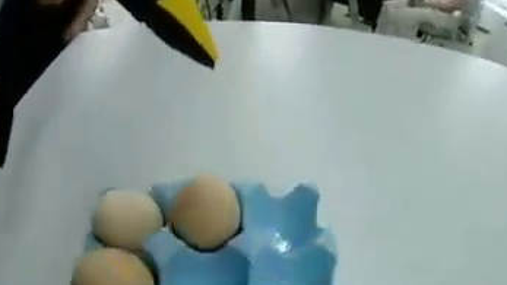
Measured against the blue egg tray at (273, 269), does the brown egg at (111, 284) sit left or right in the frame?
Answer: left
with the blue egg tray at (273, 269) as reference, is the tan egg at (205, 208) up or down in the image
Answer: up
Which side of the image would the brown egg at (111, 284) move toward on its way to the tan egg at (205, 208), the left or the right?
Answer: right
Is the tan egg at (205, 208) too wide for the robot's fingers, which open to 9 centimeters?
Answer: No.
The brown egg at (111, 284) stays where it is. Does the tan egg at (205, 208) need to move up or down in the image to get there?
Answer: down
